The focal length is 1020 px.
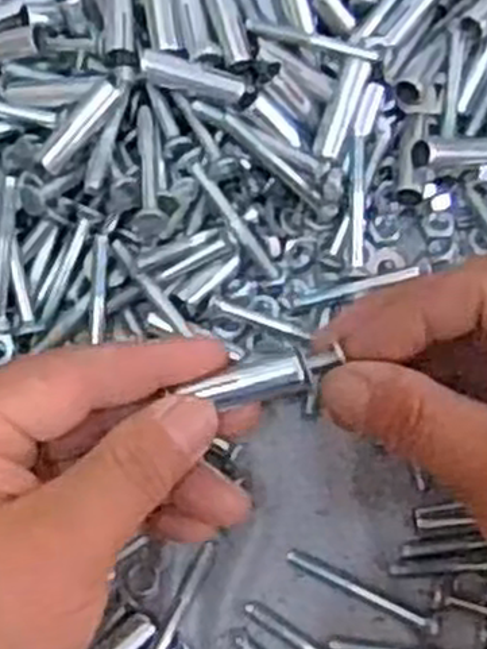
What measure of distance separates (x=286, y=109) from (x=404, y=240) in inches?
2.70

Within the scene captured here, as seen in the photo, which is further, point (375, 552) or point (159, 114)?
point (159, 114)

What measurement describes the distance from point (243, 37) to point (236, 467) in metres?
0.164

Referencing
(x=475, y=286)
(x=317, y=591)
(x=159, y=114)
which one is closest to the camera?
(x=475, y=286)

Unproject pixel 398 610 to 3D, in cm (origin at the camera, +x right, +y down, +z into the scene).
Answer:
(5.3, 9.8, 34.3)

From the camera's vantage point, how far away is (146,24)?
0.393 metres

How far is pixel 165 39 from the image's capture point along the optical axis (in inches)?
15.37

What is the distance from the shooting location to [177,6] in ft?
1.295

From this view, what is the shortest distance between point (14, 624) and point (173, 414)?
2.83 inches

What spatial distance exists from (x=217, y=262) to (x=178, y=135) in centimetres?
5.0

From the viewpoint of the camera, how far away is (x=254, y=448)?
373 mm

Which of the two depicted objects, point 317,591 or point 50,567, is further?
point 317,591

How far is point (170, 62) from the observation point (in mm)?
387

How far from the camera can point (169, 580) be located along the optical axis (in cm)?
35.1

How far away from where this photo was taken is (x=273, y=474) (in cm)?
37.0

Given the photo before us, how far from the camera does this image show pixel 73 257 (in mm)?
383

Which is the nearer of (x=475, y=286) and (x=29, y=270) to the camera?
(x=475, y=286)

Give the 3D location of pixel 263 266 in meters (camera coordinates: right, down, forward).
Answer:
(0.008, -0.022, 0.393)

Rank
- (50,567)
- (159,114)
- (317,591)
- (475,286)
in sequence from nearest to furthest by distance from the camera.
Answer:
(50,567), (475,286), (317,591), (159,114)

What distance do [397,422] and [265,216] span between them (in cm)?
13.5

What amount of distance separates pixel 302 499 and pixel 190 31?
180mm

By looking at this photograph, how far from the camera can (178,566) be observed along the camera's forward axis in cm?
35.3

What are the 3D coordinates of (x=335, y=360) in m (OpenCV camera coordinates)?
(0.027, 0.011, 0.299)
